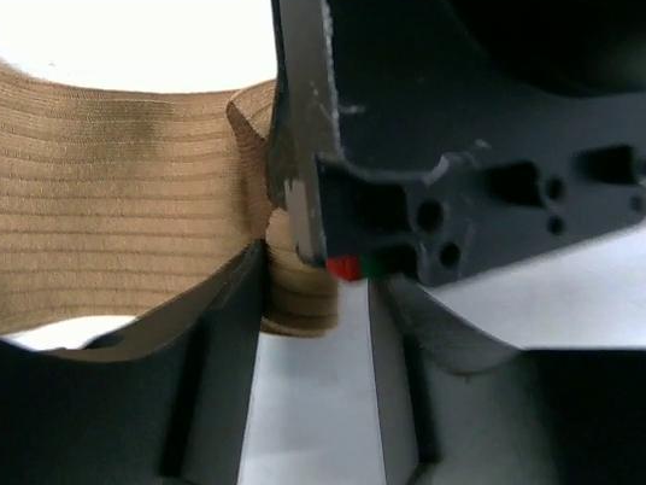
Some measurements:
1. How far must I push the gripper forward so the fingertips line up with the brown sock seen at 100,202? Answer in m.
0.017 m
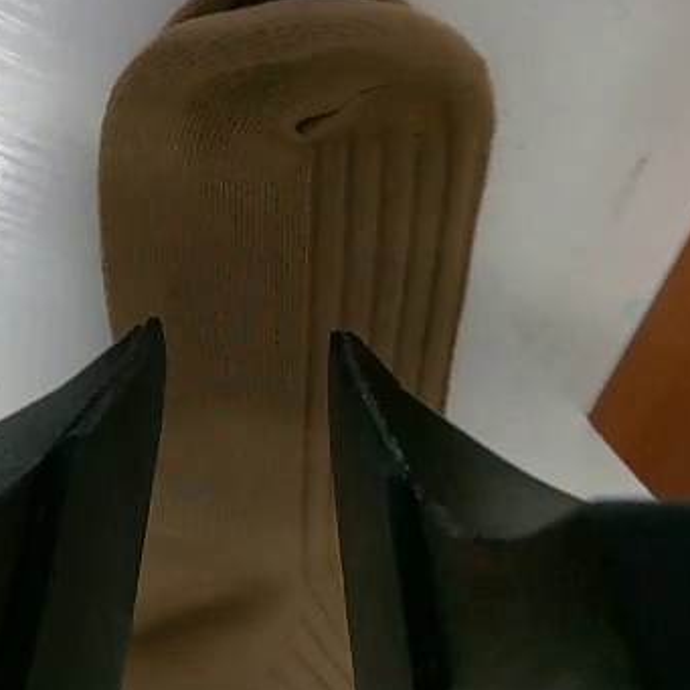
2. How far must I push the gripper forward so the fingertips line up with the beige sock seen at 294,146?
[A] 0.032 m [B] 0.017 m
[A] 0.032 m
